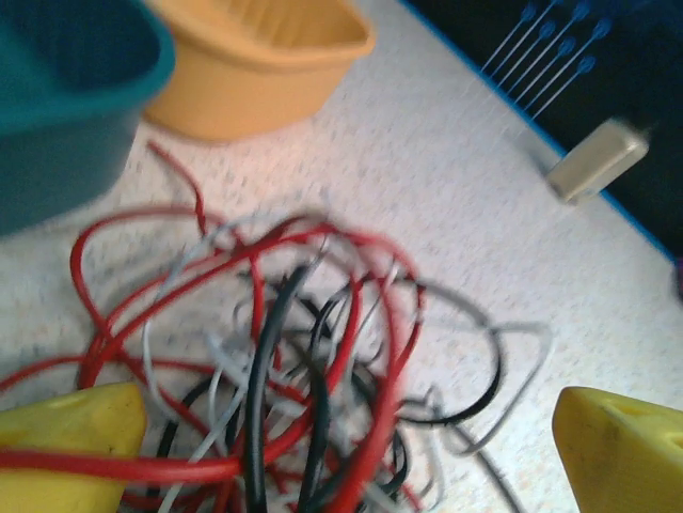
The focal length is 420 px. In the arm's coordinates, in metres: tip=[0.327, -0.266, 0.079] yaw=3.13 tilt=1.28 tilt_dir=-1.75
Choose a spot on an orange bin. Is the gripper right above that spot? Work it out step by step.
Orange bin: at (259, 63)
Where the gripper would land: (252, 479)
Gap right in the picture ≈ -0.044 m
Gap up in the picture ≈ 0.146 m
Picture right, in the arm's axes = (cos(yaw), sin(yaw)) = (cos(3.13), sin(3.13)) = (-1.000, 0.012)
Picture up, in the arm's axes = (-sin(yaw), cos(yaw)) = (-0.012, -1.000)
Move = gap right × picture right + gap up × picture up = -0.044 × (-1.000, 0.012) + 0.146 × (-0.012, -1.000) = (0.042, -0.147) m
New position = tip + move = (0.327, -0.266) + (0.042, -0.147) = (0.369, -0.413) m
Distance to move = √(0.042² + (-0.147)²) = 0.153 m
Lined up (within 0.02 m)? 0.153 ≥ 0.02, so no
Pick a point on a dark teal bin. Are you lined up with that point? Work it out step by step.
Dark teal bin: at (83, 63)
Where the gripper would land: (252, 479)
Gap right in the picture ≈ -0.111 m
Gap up in the picture ≈ 0.141 m
Picture right, in the arm's axes = (cos(yaw), sin(yaw)) = (cos(3.13), sin(3.13)) = (-1.000, 0.012)
Picture up, in the arm's axes = (-sin(yaw), cos(yaw)) = (-0.012, -1.000)
Move = gap right × picture right + gap up × picture up = -0.111 × (-1.000, 0.012) + 0.141 × (-0.012, -1.000) = (0.109, -0.142) m
New position = tip + move = (0.327, -0.266) + (0.109, -0.142) = (0.436, -0.408) m
Distance to move = √(0.109² + (-0.142)²) = 0.179 m
Lined up (within 0.02 m)? 0.179 ≥ 0.02, so no
